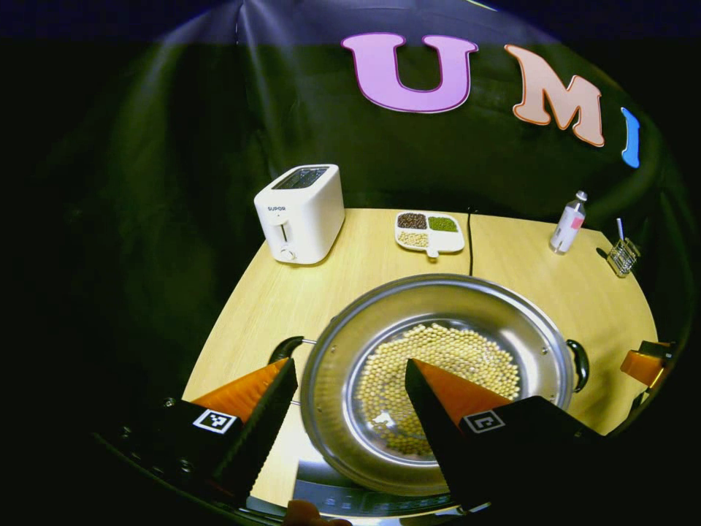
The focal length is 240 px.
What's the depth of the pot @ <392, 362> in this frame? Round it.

Somewhere near 23 cm.

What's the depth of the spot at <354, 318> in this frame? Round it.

Somewhere near 22 cm.

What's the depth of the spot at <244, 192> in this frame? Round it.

Somewhere near 52 cm.

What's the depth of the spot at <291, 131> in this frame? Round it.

Somewhere near 52 cm.

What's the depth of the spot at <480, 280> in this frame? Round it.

Somewhere near 24 cm.

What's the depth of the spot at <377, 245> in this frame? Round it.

Somewhere near 50 cm.

